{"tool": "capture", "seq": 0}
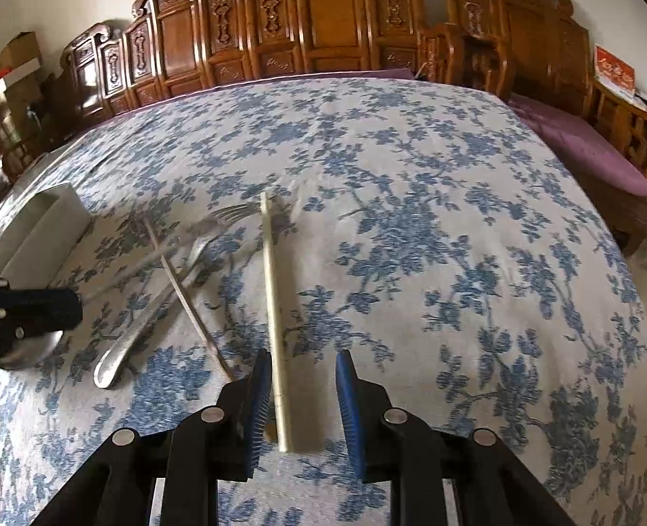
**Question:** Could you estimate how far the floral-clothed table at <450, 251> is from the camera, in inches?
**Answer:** 7.4 in.

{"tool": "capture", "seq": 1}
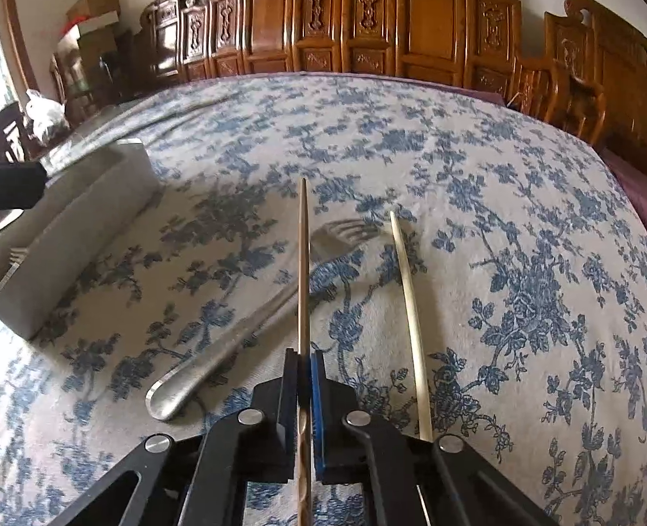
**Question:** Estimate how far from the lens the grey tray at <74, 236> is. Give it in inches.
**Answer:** 6.9 in.

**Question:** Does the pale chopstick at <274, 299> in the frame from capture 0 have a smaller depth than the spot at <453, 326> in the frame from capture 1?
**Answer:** No.

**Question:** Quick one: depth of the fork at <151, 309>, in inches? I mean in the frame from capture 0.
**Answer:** 6.6 in.

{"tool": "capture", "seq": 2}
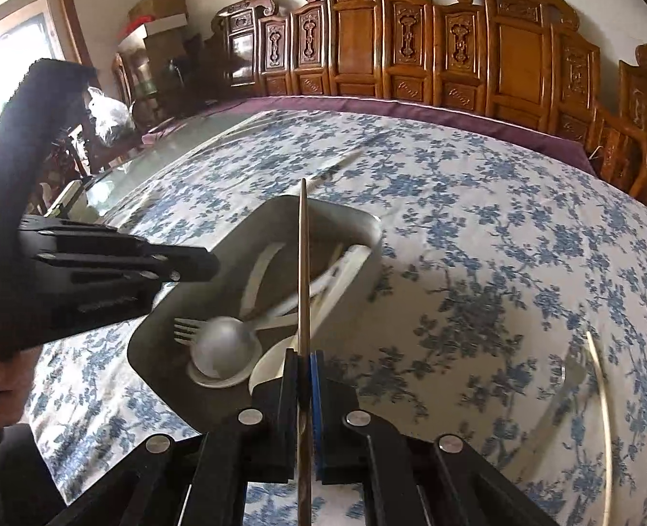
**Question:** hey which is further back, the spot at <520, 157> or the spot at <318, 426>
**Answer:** The spot at <520, 157>.

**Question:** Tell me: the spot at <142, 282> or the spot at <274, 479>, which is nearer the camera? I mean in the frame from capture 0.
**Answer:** The spot at <274, 479>.

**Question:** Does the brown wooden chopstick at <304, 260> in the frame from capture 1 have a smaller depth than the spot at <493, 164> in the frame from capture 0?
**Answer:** Yes.

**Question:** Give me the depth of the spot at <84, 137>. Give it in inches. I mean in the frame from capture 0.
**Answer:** 22.7 in.

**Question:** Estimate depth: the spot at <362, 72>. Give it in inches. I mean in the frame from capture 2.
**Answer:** 44.4 in.

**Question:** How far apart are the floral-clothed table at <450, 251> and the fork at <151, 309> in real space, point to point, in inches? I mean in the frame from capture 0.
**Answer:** 7.9 in.

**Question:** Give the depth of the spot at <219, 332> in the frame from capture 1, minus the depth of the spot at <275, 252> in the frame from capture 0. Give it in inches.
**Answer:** -1.9 in.

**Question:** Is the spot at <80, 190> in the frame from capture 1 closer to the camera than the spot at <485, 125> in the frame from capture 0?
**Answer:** Yes.

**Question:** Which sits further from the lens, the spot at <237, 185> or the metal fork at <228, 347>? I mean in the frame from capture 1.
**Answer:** The spot at <237, 185>.

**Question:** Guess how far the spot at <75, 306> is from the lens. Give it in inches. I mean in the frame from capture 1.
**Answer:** 6.5 in.

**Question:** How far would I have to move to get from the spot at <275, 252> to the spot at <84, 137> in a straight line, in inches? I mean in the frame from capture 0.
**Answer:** 32.3 in.

